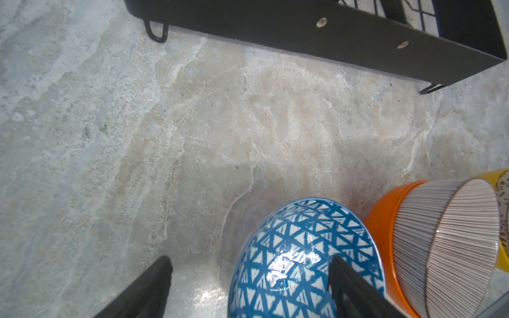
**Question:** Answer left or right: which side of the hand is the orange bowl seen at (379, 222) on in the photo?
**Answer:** Right

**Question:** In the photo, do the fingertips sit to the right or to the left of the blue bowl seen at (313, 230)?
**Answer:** Left

